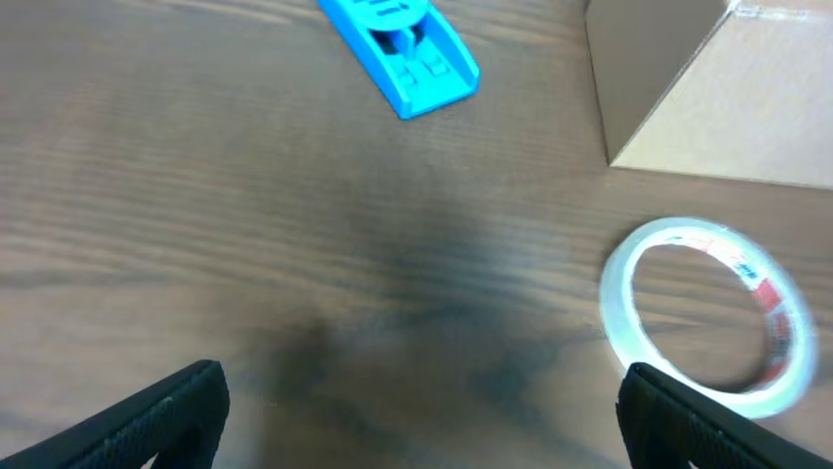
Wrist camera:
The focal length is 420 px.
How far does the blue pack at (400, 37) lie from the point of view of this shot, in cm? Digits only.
24.3
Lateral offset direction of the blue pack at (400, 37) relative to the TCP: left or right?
left
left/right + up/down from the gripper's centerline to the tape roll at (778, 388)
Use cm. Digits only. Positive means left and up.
(-15.3, -6.4)
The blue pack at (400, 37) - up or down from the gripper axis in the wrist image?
up
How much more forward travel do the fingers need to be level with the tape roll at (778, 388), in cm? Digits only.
6.0
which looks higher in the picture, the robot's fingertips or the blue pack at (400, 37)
the blue pack at (400, 37)
